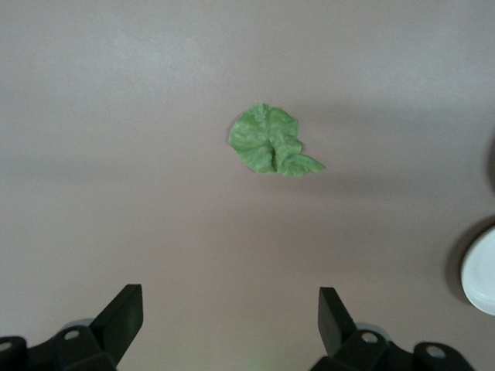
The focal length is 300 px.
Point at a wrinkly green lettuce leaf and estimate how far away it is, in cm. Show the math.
Location: (264, 134)
Edge pixels: (249, 109), (288, 175)
Span in pixels = √((288 - 249)² + (175 - 109)²) = 77 px
Actual span ≈ 11.8 cm
Depth = focal length · actual span / span in pixels = 300 · 11.8 / 77 = 46.0 cm
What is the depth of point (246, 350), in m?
0.591
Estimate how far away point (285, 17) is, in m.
0.404
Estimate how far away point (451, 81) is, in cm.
42.9
